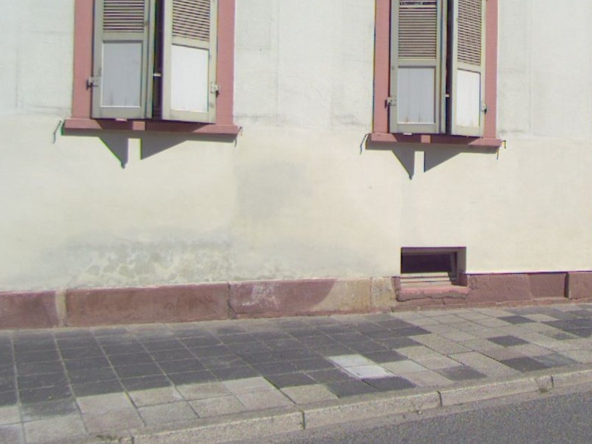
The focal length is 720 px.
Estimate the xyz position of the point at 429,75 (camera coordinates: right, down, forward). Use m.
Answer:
(1.36, -1.43, 7.15)

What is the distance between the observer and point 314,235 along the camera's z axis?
721 cm

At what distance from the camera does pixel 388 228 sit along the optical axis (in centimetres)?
741

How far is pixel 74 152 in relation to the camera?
6639mm

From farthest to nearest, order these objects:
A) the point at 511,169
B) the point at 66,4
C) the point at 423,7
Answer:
the point at 511,169
the point at 423,7
the point at 66,4

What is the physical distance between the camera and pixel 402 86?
284 inches

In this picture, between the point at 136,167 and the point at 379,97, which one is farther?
the point at 379,97

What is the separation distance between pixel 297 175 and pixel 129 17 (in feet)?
6.83

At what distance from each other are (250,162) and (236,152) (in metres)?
0.17

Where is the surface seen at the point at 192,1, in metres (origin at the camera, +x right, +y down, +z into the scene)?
(-0.94, -1.94, 6.64)

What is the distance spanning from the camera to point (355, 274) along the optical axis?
7325 mm

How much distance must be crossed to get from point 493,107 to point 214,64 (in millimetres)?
3022

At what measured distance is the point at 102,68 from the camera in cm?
656

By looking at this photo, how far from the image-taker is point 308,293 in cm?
719

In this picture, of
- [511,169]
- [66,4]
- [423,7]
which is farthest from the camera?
[511,169]

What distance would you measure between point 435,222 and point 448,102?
4.02 feet

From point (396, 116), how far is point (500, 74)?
136 centimetres

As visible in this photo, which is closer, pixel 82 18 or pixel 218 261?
pixel 82 18

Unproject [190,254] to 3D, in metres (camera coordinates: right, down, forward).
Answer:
(-0.97, 0.28, 6.94)

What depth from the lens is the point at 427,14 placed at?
7122mm

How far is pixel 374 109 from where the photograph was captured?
285 inches

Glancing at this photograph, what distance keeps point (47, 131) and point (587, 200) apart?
572 cm

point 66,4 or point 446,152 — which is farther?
point 446,152
